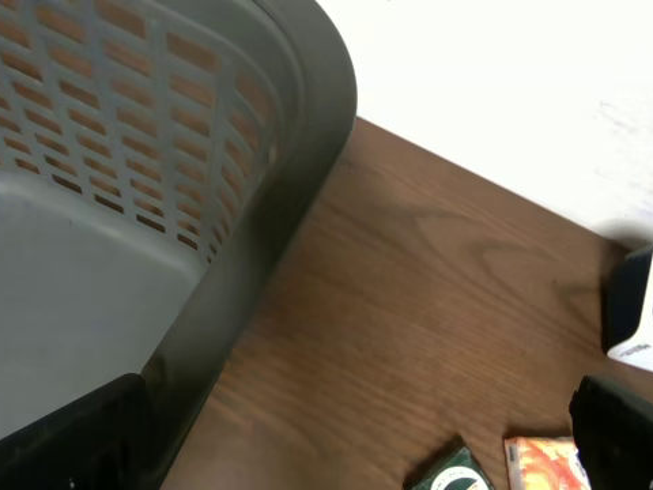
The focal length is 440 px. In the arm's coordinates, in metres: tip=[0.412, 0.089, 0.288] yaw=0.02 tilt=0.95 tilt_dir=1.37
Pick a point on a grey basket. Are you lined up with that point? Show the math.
Grey basket: pixel (136, 123)
Spot straight below the gripper: (244, 447)
Error right in the image ≈ -0.094 m
Error up in the image ≈ 0.167 m
Image right, in the arm's axes = (cos(yaw), sin(yaw)) = (cos(0.02), sin(0.02)) = (1.000, 0.020)
Image up, in the arm's axes = (-sin(yaw), cos(yaw)) = (-0.020, 1.000)
Move = error right × image right + error up × image up = -0.094 × (1.000, 0.020) + 0.167 × (-0.020, 1.000) = (-0.097, 0.165) m
New position = tip + move = (0.412, 0.089) + (-0.097, 0.165) = (0.315, 0.254) m
Distance to move = √((-0.097)² + 0.165²) = 0.191 m
Lined up (within 0.02 m)? 0.191 ≥ 0.02, so no
